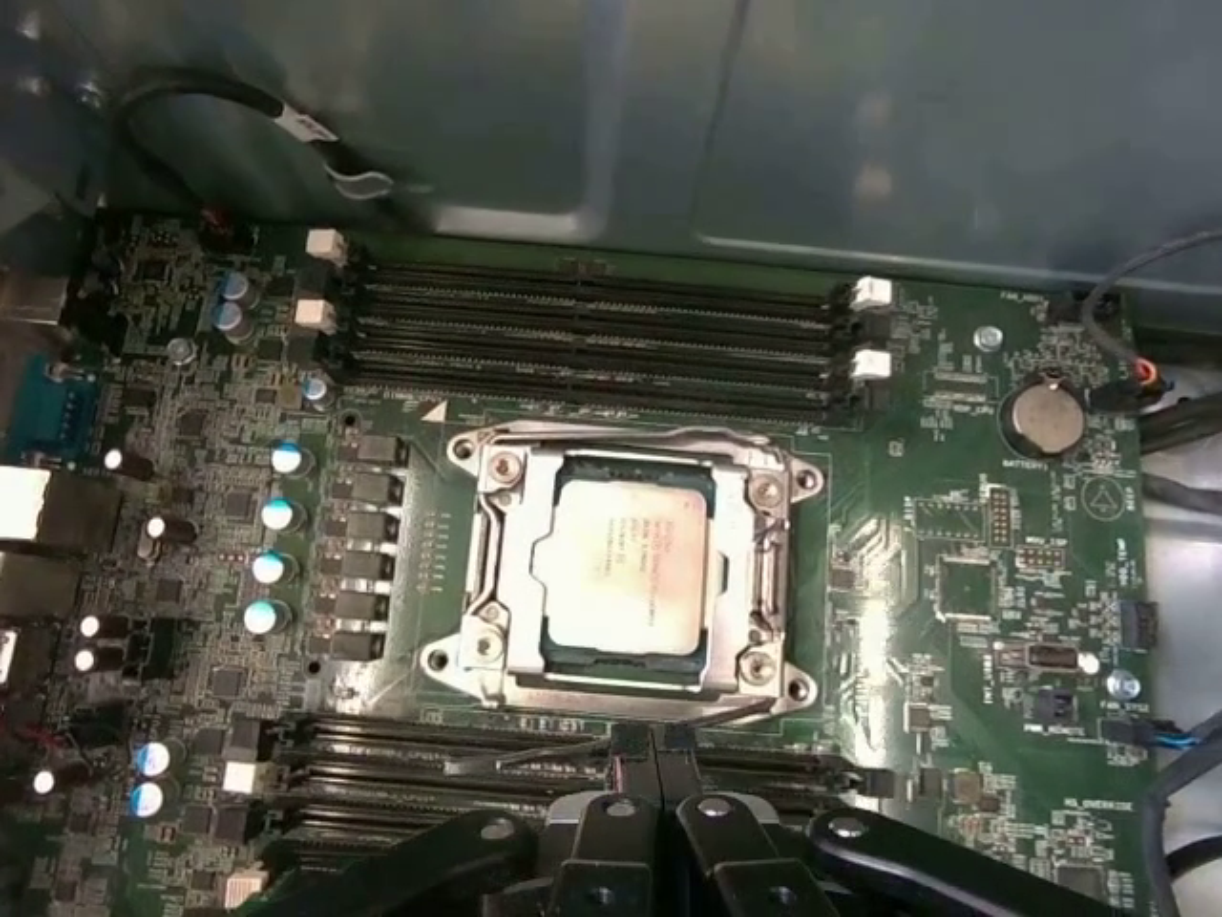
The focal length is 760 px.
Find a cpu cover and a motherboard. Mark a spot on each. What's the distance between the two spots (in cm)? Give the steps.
Cpu cover: pixel (768, 554), depth ≈ 20.0 cm
Motherboard: pixel (955, 554), depth ≈ 20.6 cm
Difference across the image ≈ 5.3 cm
Depth difference = 20.6 - 20.0 = 0.6 cm
Straight-line distance = sqrt(difference across the image^2 + depth difference^2) = sqrt(5.3^2 + 0.6^2) = 5.3 cm
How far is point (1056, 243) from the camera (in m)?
0.201
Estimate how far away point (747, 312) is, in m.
0.215
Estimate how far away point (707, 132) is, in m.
0.168
